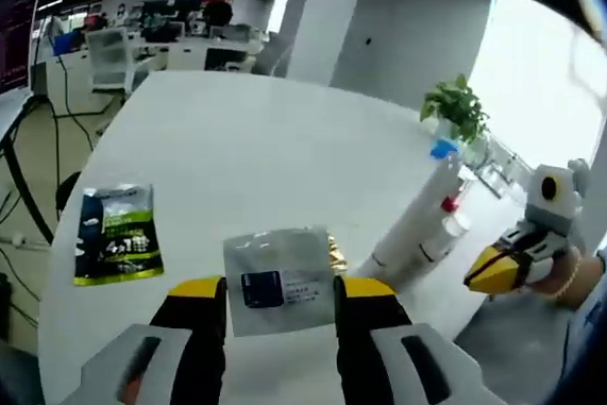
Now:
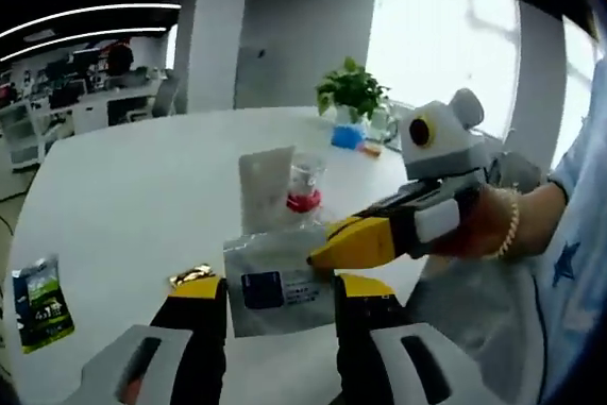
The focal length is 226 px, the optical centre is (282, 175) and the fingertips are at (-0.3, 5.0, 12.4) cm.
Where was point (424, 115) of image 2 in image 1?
[556, 177]
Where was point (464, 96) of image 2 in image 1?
[579, 169]
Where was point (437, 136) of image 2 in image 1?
[559, 197]
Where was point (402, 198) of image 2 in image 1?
[520, 238]
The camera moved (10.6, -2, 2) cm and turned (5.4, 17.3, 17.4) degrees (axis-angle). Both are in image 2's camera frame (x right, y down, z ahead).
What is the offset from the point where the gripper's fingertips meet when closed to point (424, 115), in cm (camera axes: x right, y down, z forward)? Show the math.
In image 1: (556, 177)
Lens distortion: too large to triangulate
Estimated depth ~ 15.3 cm
Right of the camera ~ 11.6 cm
Down from the camera ~ -4.9 cm
Offset = (right, down, depth) - fingertips = (11.6, -4.9, 15.3) - (-0.3, 5.0, 12.4) = (11.9, -9.9, 2.9) cm
If I closed now, would that point be between the fingertips? no
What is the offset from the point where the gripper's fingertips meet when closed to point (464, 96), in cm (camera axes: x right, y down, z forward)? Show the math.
In image 1: (579, 169)
Lens distortion: too large to triangulate
Estimated depth ~ 13.2 cm
Right of the camera ~ 14.9 cm
Down from the camera ~ -6.5 cm
Offset = (right, down, depth) - fingertips = (14.9, -6.5, 13.2) - (-0.3, 5.0, 12.4) = (15.2, -11.5, 0.8) cm
If I closed now, would that point be between the fingertips? no
